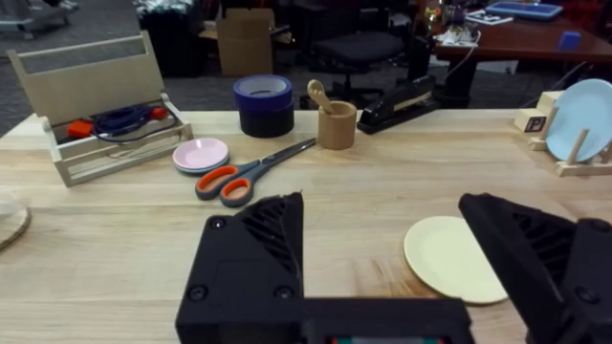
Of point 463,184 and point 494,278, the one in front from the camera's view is point 494,278.
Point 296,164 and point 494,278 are two hundred eighty-eight millimetres apart.
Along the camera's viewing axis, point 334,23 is two thousand three hundred fifty-three millimetres out.
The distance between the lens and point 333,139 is five hundred thirty-nine millimetres.
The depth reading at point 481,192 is four hundred sixty-three millimetres.
